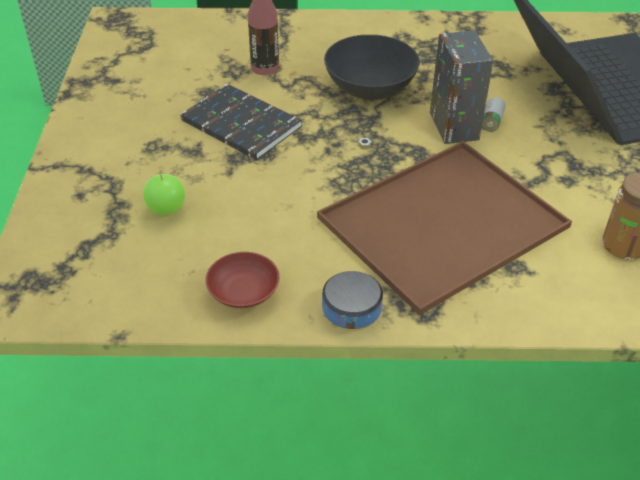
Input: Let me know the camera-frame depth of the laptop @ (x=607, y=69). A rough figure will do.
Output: Its depth is about 1.6 meters.
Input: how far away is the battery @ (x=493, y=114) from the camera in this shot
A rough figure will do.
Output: That's 1.5 meters.
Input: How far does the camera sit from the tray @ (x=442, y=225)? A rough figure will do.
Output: The camera is 1.3 meters from the tray @ (x=442, y=225).
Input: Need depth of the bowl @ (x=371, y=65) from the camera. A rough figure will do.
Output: Roughly 1.6 meters from the viewpoint.
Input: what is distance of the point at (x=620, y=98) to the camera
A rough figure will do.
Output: The camera is 1.5 meters from the point at (x=620, y=98).
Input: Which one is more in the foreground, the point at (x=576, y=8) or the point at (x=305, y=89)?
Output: The point at (x=305, y=89), by the look of it.
